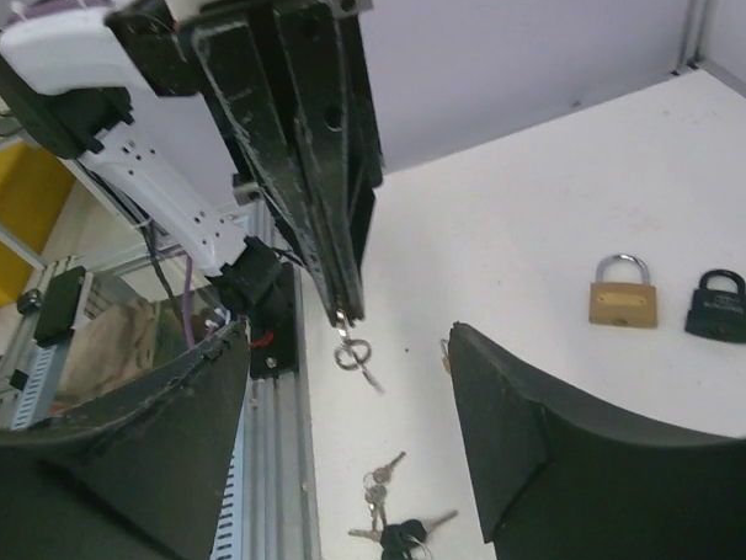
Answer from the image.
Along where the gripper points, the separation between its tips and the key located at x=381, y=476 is 0.077 m.
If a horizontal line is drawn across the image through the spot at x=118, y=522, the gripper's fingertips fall above it.
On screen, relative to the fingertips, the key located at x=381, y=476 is lower.
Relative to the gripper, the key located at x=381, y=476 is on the right.
